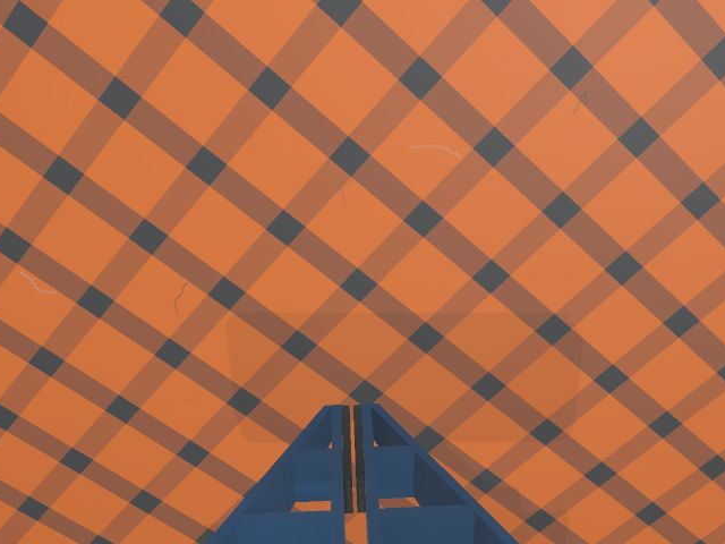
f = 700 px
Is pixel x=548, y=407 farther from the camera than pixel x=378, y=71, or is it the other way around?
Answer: Pixel x=548, y=407.
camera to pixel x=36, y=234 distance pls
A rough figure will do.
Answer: Roughly 15 cm.
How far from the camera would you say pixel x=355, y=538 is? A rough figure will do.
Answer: Roughly 19 cm.
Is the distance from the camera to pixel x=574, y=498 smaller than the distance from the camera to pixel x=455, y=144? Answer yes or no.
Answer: No.
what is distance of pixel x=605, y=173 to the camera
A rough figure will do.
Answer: Roughly 15 cm.
